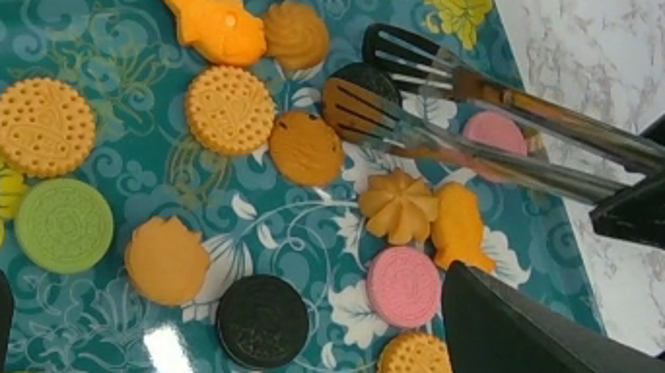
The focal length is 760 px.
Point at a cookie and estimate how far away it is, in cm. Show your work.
Location: (230, 107)
Opposite edges: (230, 67), (230, 156)
Size in the image = 156 - 67 = 89 px
Physical size ≈ 4.8 cm
Depth = focal length · physical size / size in the image = 760 · 4.8 / 89 = 41.0 cm
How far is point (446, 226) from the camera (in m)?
0.412
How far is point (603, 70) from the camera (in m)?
0.521
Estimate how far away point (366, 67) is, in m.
0.405
